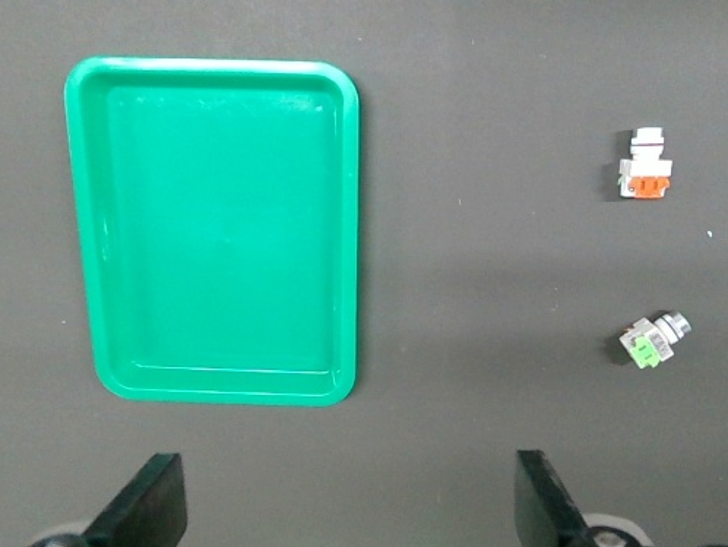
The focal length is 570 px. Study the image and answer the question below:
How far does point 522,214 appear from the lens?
54.7cm

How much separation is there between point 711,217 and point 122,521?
0.58 m

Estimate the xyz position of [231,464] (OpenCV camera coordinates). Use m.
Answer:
(-0.147, 0.213, 0.636)

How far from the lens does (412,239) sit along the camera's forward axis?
55.9cm

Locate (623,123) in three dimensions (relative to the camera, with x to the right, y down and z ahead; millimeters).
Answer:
(244, -141, 520)

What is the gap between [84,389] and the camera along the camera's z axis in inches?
24.45

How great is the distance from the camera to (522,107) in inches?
20.50

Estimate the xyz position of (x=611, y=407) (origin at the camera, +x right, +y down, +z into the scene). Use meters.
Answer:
(0.266, 0.144, 0.595)

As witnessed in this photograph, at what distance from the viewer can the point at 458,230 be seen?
1.818 feet

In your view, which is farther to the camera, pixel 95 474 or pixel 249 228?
pixel 95 474

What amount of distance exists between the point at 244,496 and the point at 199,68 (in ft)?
1.50

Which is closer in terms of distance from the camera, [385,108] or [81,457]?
[385,108]

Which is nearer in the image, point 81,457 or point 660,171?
point 660,171

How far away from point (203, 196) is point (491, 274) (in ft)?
0.96

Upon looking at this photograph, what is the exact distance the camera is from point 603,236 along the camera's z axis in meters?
0.55

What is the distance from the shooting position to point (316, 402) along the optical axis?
58.1cm

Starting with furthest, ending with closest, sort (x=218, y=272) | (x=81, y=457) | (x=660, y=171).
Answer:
(x=81, y=457)
(x=218, y=272)
(x=660, y=171)

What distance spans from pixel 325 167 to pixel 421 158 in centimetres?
9.2

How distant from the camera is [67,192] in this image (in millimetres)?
565

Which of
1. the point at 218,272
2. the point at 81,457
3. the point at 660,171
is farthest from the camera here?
the point at 81,457

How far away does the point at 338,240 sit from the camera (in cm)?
54.0

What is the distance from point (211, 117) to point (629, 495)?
1.966 feet

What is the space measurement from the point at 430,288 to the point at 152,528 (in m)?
0.46
